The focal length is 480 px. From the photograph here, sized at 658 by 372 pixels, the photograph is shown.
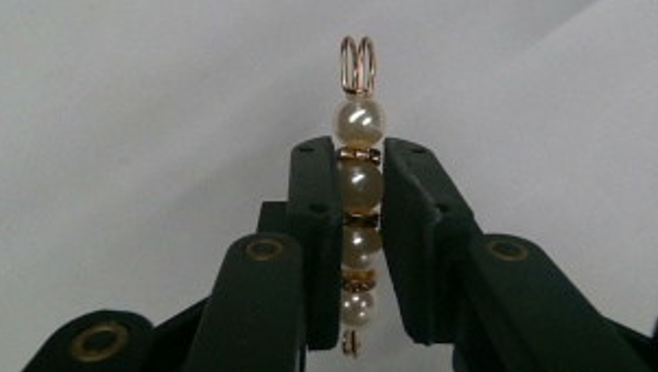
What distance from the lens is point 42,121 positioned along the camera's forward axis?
0.509 ft

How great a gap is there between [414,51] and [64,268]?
12.9 cm

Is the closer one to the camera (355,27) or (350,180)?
(350,180)

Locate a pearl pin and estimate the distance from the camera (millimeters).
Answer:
(357, 208), 110 millimeters

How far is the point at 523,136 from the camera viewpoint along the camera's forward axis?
14.3cm

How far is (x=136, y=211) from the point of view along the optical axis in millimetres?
149

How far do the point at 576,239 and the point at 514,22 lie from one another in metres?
0.068

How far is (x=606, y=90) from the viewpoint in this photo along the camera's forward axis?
5.60 inches

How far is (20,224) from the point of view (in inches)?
5.96

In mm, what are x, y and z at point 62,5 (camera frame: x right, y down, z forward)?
(-91, -62, 160)

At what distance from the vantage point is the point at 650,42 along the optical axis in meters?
0.143

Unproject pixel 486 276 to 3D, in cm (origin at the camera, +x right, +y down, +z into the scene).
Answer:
(2.3, 1.3, 6.9)

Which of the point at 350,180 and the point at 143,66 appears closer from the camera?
the point at 350,180

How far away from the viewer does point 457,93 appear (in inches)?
5.73

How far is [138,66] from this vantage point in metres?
0.155

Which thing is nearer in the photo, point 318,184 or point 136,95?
point 318,184

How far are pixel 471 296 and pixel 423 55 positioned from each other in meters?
0.095

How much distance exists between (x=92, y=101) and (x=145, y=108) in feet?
0.060
